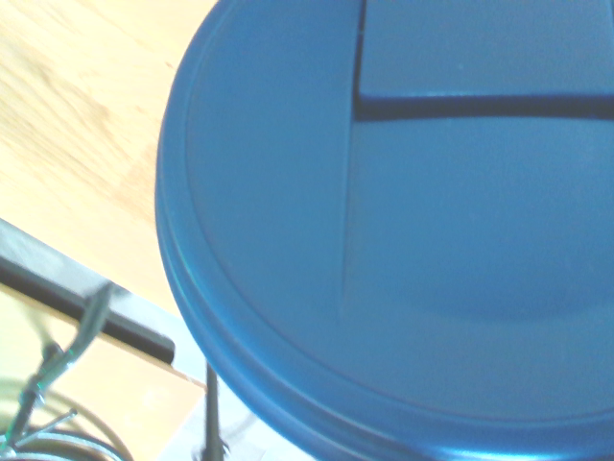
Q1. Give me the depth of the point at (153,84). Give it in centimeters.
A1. 35.1 centimetres

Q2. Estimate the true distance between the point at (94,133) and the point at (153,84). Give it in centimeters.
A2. 4.8 centimetres

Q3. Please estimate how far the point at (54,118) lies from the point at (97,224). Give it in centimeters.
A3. 7.1 centimetres

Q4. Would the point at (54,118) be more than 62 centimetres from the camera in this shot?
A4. no

